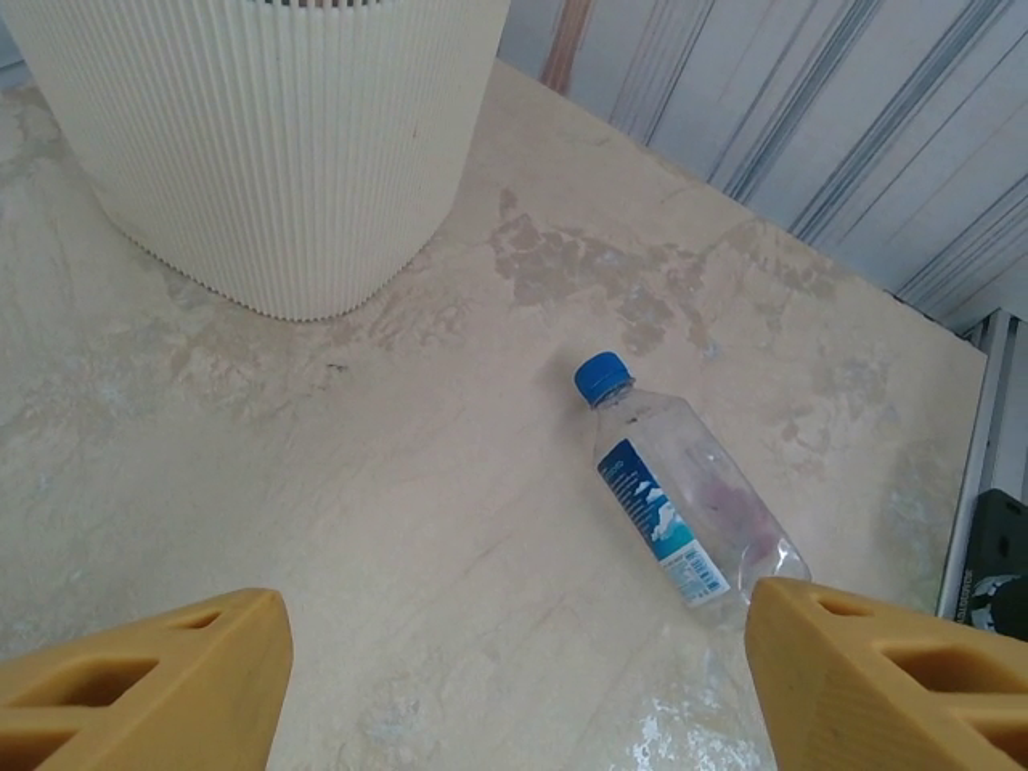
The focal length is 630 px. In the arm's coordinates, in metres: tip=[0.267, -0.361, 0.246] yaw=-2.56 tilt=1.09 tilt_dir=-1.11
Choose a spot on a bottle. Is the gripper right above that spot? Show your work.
Bottle: at (691, 490)
Spot straight below the gripper: (397, 751)
Gap right in the image: about 0.133 m
Gap up in the image: about 0.116 m
Image right, in the arm's axes = (cos(yaw), sin(yaw)) = (cos(-2.56), sin(-2.56)) = (-0.836, -0.549)
Image up, in the arm's axes = (-sin(yaw), cos(yaw)) = (0.549, -0.836)
Move = gap right * image right + gap up * image up = 0.133 * (-0.836, -0.549) + 0.116 * (0.549, -0.836) = (-0.048, -0.170) m
Goal = tip + move = (0.267, -0.361) + (-0.048, -0.170) = (0.219, -0.531) m
Distance to move = sqrt((-0.048)^2 + (-0.170)^2) = 0.177 m
Lined up (within 0.02 m)? 0.177 >= 0.02, so no
